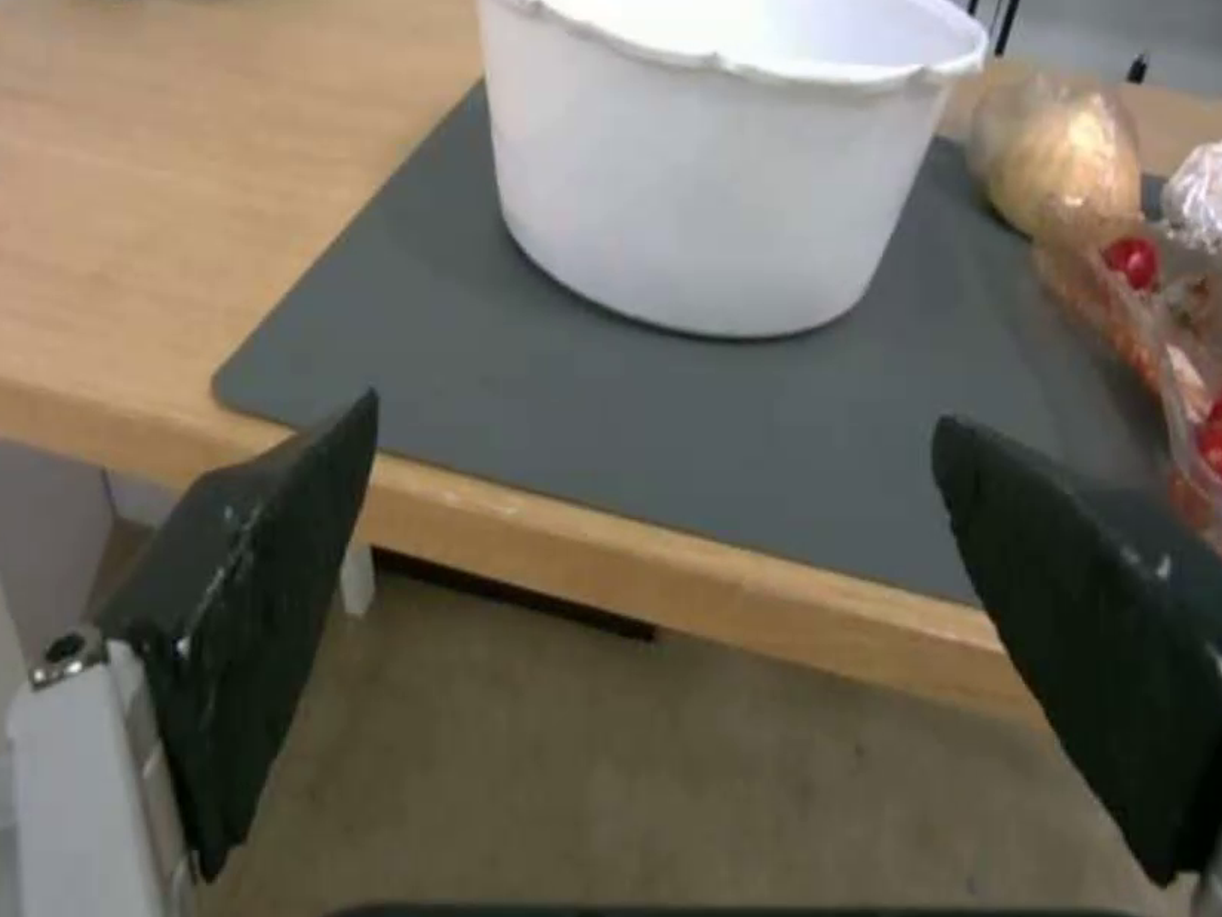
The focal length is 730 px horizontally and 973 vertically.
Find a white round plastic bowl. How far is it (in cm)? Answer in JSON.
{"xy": [718, 98], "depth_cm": 24.7}
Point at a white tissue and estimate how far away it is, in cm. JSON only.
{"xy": [1213, 192], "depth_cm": 43.6}
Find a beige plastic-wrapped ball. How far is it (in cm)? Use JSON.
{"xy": [1055, 162], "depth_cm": 40.3}
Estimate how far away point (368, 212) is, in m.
0.351
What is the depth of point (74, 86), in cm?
42.9
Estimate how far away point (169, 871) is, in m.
0.071
